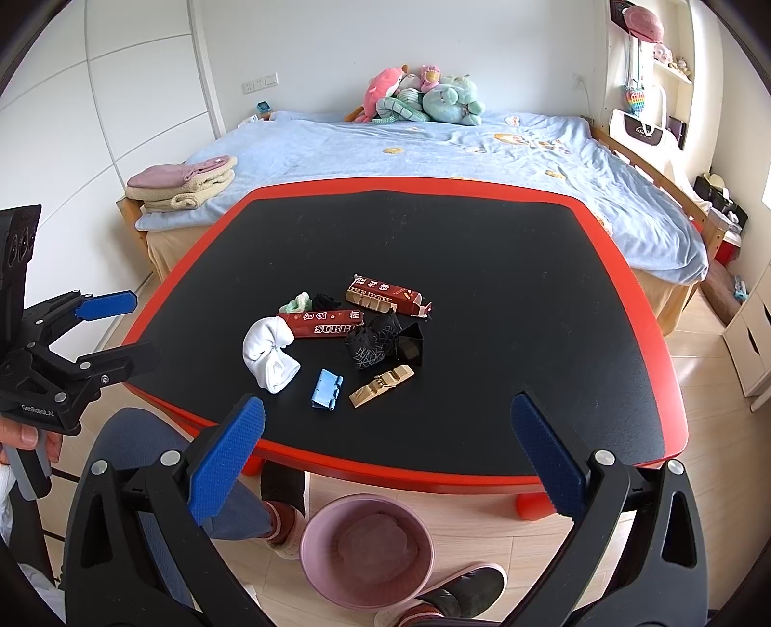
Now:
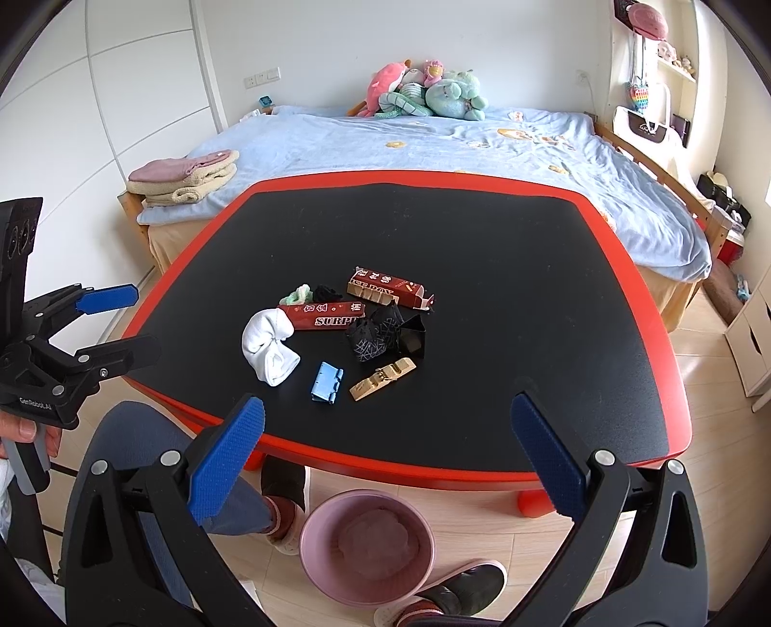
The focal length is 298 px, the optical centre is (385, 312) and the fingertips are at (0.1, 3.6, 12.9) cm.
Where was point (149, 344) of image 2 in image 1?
[150, 351]
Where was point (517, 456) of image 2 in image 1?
[516, 459]
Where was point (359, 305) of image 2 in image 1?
[358, 312]
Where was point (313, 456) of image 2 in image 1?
[313, 461]
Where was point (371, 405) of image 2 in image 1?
[370, 412]
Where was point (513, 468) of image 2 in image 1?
[512, 472]
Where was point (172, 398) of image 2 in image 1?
[172, 404]
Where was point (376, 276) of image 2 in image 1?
[374, 284]
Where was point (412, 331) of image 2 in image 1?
[410, 339]
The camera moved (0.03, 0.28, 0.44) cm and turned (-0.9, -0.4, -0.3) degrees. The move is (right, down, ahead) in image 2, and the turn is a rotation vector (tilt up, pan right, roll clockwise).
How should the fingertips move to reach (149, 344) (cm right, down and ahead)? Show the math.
Same point in image 1: (150, 351)
Lens distortion: too large to triangulate
Estimated depth: about 12.3 cm
Right of the camera: about -12.8 cm
Down from the camera: about 1.7 cm
From the fingertips = (right, down, depth) - fingertips = (-12.8, 1.7, 12.3) - (0.1, 3.6, 12.9) = (-12.9, -1.9, -0.6) cm
Between the fingers? no
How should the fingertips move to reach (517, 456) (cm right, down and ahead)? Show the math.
Same point in image 1: (516, 459)
Lens distortion: too large to triangulate
Estimated depth: about 19.1 cm
Right of the camera: about 10.1 cm
Down from the camera: about 10.9 cm
From the fingertips = (right, down, depth) - fingertips = (10.1, 10.9, 19.1) - (0.1, 3.6, 12.9) = (10.0, 7.3, 6.2) cm
Between the fingers? no
